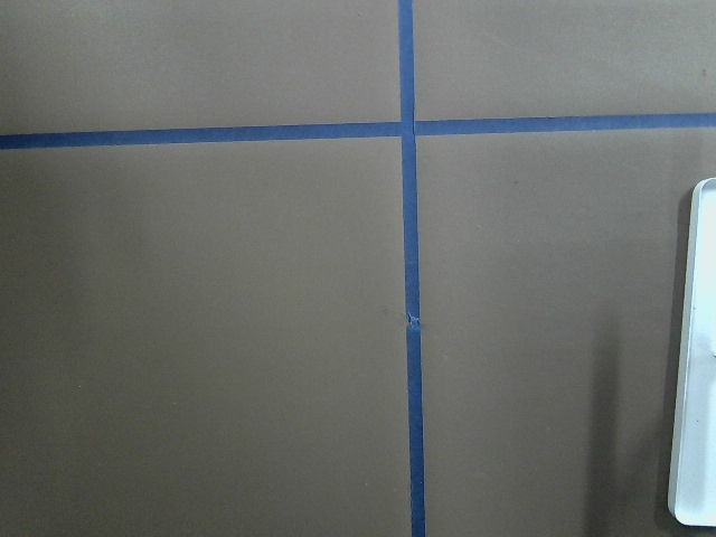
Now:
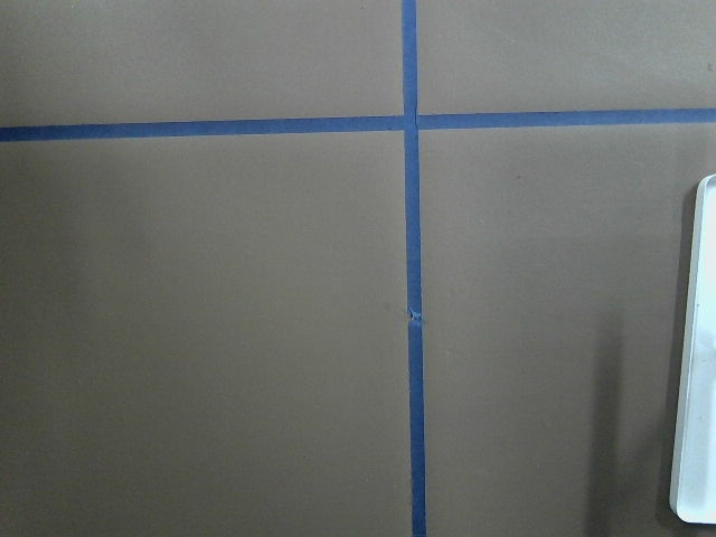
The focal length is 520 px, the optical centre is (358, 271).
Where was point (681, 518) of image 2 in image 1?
[680, 521]
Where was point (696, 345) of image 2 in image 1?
[693, 348]
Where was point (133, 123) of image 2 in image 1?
[133, 130]
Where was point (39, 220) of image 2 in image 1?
[40, 227]
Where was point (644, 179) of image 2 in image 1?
[640, 183]
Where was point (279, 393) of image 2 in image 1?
[278, 397]
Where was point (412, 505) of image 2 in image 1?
[411, 508]
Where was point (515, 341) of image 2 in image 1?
[513, 345]
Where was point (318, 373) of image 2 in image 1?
[317, 377]
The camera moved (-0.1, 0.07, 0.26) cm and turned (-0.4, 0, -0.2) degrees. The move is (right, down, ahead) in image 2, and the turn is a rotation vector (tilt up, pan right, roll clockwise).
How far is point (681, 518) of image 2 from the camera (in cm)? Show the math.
Same point in image 1: (680, 521)
Lens distortion: small
Without the rotation = (680, 521) rotated by (0.4, 0, 0.2) degrees = (678, 518)
Disparity in x = 678 - 681 = -3 px, too small to triangulate
Depth ≈ 36.0 cm
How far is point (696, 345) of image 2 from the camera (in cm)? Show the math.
Same point in image 1: (693, 348)
Lens distortion: small
Without the rotation = (693, 348) rotated by (0.4, 0, 0.2) degrees = (692, 345)
Disparity in x = 692 - 696 = -4 px, too small to triangulate
Depth ≈ 35.8 cm
